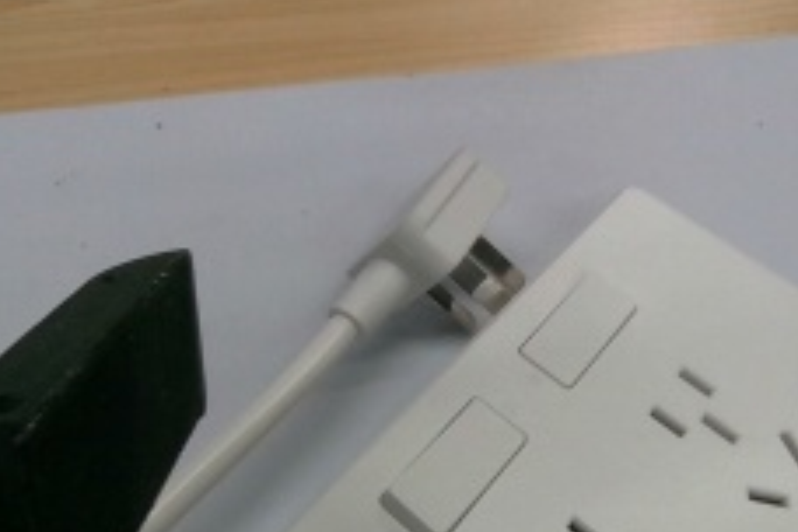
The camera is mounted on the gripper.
> When the power strip is moved to the switch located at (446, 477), does it go right or left in the photo?
left
> Quick check: is the switch less than 2.5 centimetres wide? Reply YES or NO.
YES
